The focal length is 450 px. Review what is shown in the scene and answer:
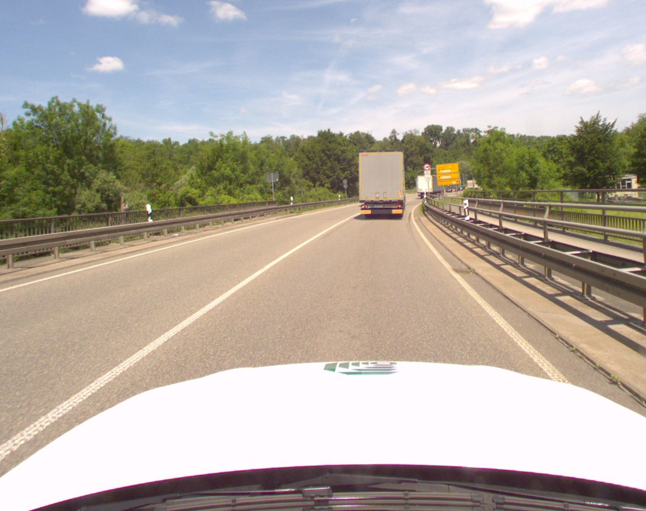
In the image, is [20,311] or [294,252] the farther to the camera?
[294,252]

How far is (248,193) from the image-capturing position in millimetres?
34749

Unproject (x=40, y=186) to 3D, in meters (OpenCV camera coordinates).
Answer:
(-26.14, -6.53, 43.34)

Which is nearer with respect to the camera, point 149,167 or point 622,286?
point 622,286

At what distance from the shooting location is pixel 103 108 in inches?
1912

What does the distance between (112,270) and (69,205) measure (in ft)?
141

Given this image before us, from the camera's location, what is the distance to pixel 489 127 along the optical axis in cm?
3927

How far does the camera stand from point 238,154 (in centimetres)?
3472

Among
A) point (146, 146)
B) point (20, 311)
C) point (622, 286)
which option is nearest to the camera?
point (622, 286)

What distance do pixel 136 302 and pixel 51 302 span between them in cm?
126

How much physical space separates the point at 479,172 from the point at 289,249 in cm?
2569

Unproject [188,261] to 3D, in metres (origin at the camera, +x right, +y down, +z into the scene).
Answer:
(-3.04, 0.09, 10.71)

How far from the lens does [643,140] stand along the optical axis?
61.9m

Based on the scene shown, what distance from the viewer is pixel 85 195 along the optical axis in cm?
4689

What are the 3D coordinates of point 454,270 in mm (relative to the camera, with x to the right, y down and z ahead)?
(2581, 279, 8675)

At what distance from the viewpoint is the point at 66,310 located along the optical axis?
643 cm

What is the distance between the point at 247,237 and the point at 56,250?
18.9 feet

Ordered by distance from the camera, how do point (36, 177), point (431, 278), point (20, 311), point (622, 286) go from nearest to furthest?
point (622, 286) → point (20, 311) → point (431, 278) → point (36, 177)

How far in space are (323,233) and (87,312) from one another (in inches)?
456

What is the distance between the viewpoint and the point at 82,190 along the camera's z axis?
49785 millimetres

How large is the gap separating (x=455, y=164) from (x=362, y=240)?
48.5 metres

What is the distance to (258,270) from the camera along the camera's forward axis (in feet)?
30.5

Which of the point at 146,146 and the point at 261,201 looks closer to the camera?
the point at 261,201
